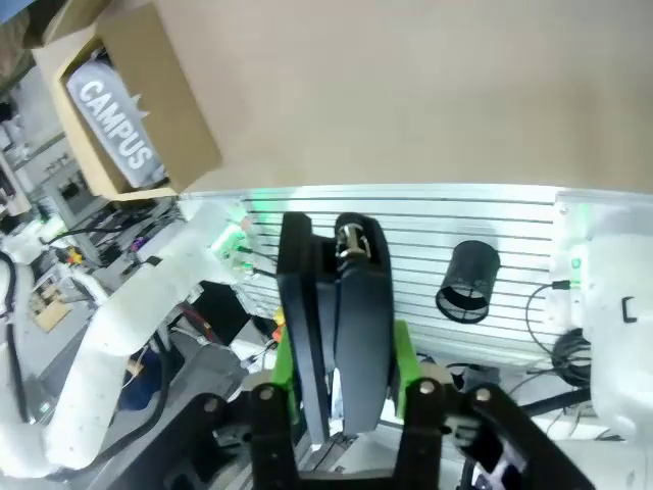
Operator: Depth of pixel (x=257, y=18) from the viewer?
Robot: I'd say 307 mm.
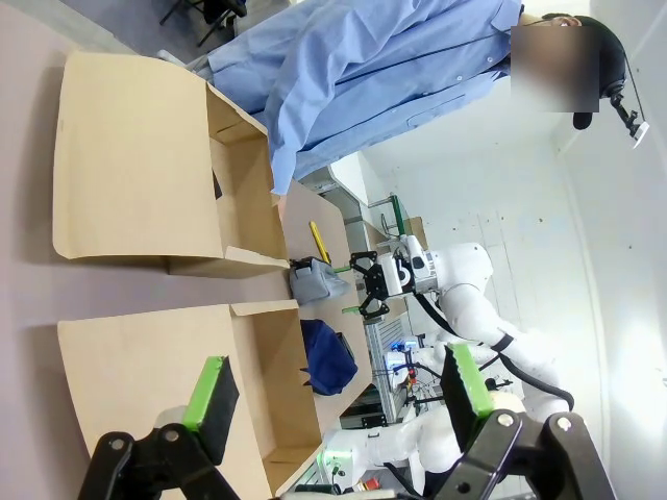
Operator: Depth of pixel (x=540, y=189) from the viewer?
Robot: I'd say 3470 mm.
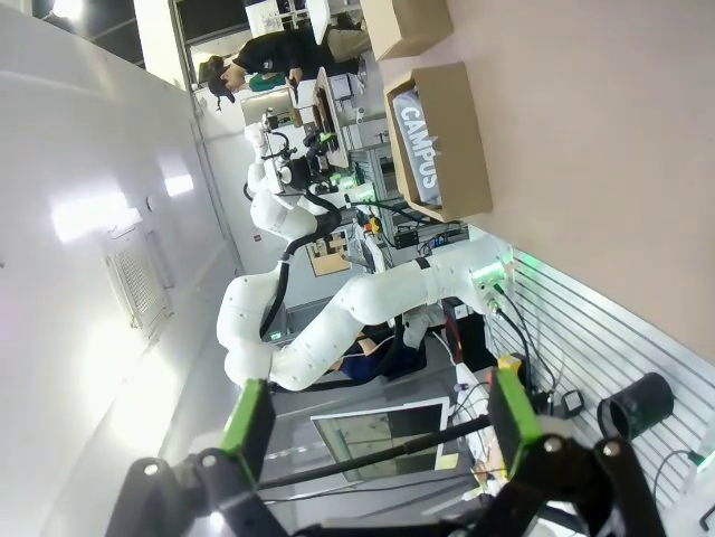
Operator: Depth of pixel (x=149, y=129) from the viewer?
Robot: I'd say 3405 mm.
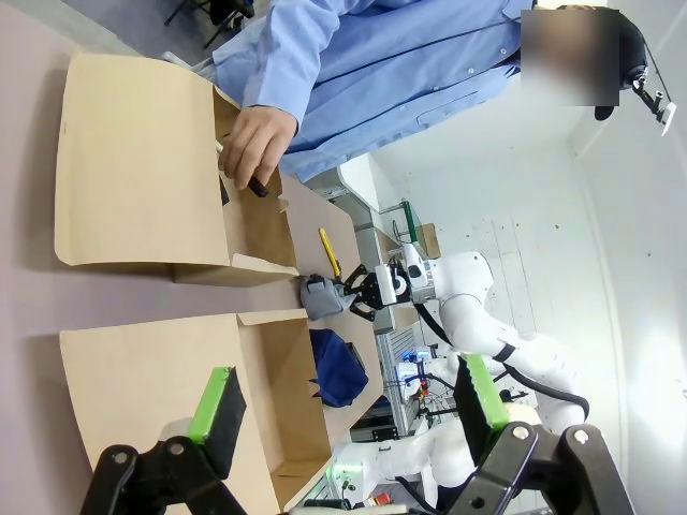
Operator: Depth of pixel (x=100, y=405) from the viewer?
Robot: I'd say 244 mm.
